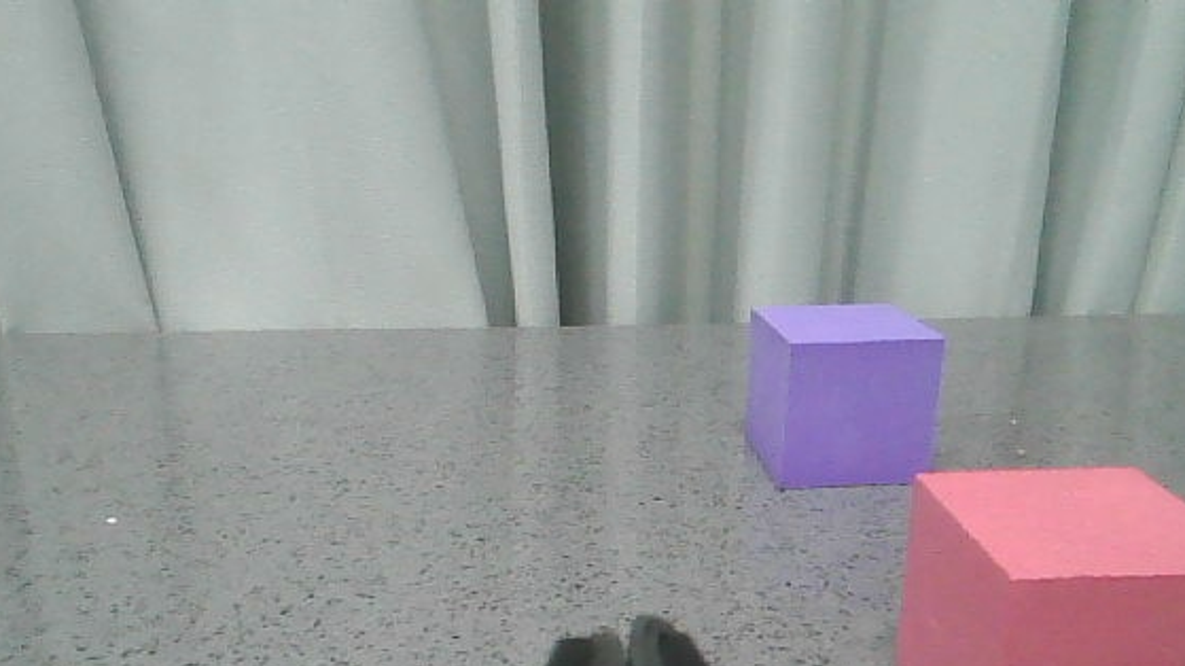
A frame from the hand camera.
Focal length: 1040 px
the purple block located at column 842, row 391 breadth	8cm
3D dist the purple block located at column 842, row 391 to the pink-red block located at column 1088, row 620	19cm
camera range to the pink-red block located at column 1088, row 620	22cm
